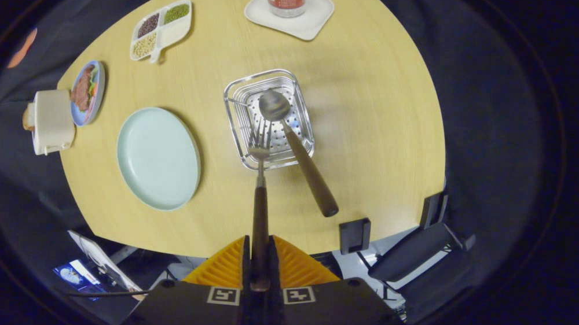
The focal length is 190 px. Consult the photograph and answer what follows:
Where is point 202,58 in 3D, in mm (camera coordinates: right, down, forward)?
(-136, -197, 235)

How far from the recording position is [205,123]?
0.265m

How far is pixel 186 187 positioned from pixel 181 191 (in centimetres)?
1.7

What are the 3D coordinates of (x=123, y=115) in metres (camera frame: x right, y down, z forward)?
(-0.345, -0.114, 0.261)

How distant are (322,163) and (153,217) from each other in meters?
0.378

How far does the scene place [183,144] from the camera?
0.267 m

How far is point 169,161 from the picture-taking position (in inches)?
10.91

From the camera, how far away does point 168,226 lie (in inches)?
12.68

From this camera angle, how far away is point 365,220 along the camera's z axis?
0.950 ft

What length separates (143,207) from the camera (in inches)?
12.25

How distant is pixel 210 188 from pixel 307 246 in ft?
0.706

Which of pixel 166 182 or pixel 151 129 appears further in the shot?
pixel 166 182

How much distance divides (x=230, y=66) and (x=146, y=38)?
0.772 ft

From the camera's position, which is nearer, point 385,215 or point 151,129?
point 151,129

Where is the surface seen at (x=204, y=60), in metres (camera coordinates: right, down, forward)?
(-0.132, -0.192, 0.236)

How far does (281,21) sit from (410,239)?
903 mm

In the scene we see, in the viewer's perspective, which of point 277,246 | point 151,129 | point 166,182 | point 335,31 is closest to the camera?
point 277,246

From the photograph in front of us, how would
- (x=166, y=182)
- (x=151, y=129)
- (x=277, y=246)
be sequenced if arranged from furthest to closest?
(x=166, y=182) > (x=151, y=129) > (x=277, y=246)

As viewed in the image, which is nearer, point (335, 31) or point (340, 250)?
point (335, 31)

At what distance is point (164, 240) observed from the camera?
13.16 inches

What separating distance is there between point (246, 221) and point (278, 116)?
0.691 feet

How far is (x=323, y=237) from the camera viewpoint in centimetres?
31.0

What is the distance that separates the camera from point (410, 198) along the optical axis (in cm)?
28.4
